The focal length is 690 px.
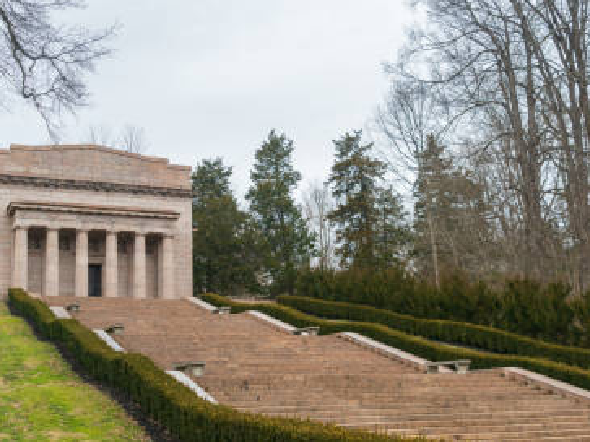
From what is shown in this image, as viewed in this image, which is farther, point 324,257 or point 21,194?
point 324,257

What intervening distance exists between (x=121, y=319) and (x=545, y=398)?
48.0 feet

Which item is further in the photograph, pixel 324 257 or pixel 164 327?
pixel 324 257

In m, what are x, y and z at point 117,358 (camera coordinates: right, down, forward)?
(-3.77, 2.92, 14.35)

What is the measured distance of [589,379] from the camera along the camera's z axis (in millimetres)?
15781

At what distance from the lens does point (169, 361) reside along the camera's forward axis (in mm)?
16631

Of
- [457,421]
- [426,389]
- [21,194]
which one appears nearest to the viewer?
[457,421]

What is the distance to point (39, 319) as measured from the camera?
867 inches

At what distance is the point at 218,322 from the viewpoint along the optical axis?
2512cm

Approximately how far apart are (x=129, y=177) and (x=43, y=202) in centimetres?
620

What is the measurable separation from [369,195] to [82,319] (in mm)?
28552

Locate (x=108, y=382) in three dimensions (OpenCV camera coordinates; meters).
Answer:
(-4.05, 3.50, 14.56)

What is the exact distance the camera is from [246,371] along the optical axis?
51.2ft

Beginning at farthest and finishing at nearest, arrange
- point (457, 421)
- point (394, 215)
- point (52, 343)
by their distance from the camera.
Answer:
point (394, 215) > point (52, 343) > point (457, 421)

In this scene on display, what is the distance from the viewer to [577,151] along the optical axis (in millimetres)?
20073

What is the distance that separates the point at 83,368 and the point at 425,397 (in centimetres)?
810

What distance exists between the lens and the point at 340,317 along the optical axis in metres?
27.7

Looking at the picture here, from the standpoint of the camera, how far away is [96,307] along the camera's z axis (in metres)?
27.5

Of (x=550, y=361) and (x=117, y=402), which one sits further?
(x=550, y=361)

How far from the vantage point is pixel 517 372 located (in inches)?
661

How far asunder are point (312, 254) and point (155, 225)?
1708cm

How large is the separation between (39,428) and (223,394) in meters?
3.38

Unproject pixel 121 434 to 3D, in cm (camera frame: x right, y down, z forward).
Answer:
(-293, 360, 1128)
